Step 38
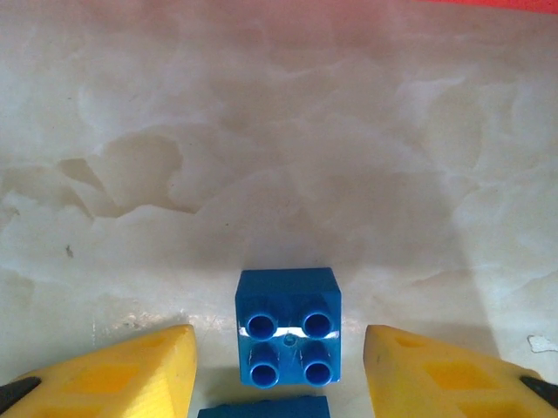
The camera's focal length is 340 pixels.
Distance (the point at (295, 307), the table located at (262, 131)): 2.2 inches
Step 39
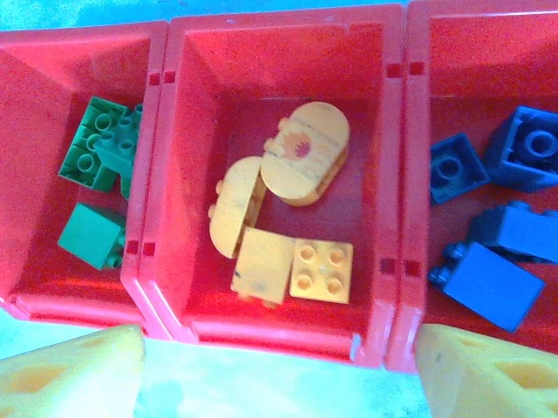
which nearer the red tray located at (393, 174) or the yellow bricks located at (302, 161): the red tray
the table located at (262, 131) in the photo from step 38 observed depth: 4.3 inches
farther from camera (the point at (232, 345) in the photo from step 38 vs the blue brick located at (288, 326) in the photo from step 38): the point at (232, 345) in the photo from step 38
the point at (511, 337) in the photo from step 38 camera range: 5.0 inches
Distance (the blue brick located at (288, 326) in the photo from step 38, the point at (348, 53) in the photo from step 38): 3.3 inches
